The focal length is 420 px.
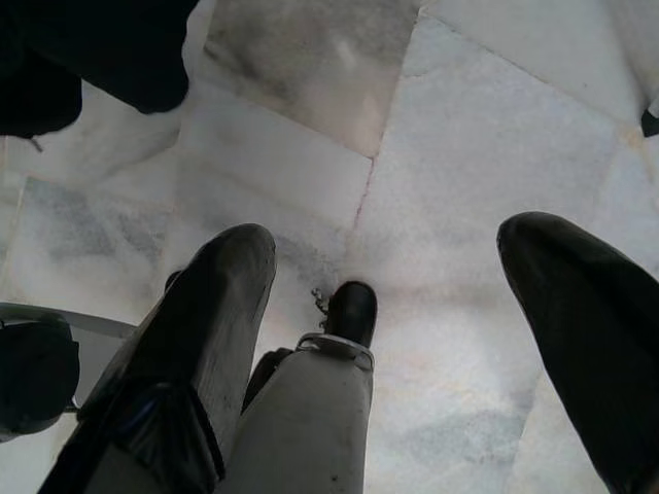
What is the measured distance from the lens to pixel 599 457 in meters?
0.07

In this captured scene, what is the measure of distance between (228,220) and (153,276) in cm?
14.6

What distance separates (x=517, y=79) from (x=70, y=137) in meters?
0.68

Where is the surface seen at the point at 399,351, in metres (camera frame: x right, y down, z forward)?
(0.106, 0.163, 0.620)

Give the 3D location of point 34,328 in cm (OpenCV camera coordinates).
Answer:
(-23.7, 6.9, 33.2)

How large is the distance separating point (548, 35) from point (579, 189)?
0.23 metres

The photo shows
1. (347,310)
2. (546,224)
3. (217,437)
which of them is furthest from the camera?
(347,310)

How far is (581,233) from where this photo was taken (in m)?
0.08

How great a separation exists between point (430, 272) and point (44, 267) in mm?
600

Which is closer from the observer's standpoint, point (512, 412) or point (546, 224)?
point (546, 224)

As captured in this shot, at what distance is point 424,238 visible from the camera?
0.61 metres

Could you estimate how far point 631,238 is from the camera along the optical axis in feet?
1.94

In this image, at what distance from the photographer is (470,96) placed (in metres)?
0.60

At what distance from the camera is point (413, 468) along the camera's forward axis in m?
0.63

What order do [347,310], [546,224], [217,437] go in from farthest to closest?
[347,310] > [546,224] > [217,437]

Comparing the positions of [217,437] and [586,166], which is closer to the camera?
[217,437]

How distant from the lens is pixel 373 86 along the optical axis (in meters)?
0.61

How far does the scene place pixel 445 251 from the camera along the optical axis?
608 mm

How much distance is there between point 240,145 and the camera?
0.62 m

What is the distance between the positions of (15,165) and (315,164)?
469mm

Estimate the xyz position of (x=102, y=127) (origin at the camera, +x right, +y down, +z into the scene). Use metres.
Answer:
(-0.346, -0.178, 0.631)

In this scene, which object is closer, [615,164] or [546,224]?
[546,224]

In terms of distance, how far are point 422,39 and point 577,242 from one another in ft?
1.99
